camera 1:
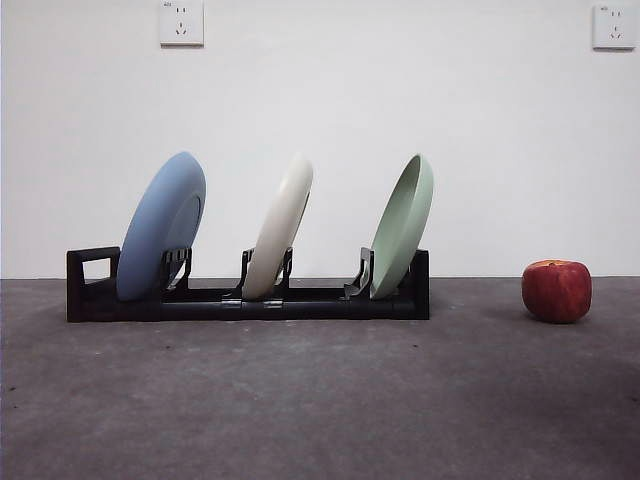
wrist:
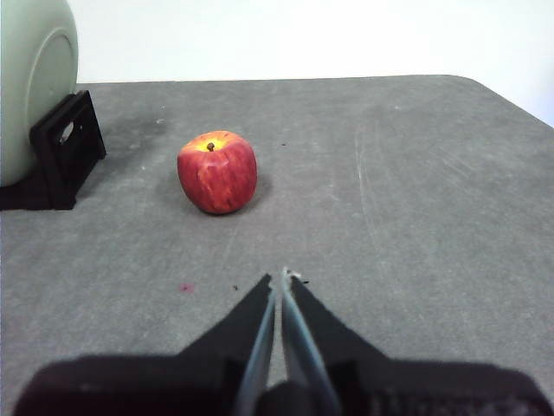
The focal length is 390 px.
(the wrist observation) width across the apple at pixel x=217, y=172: 7.1 cm
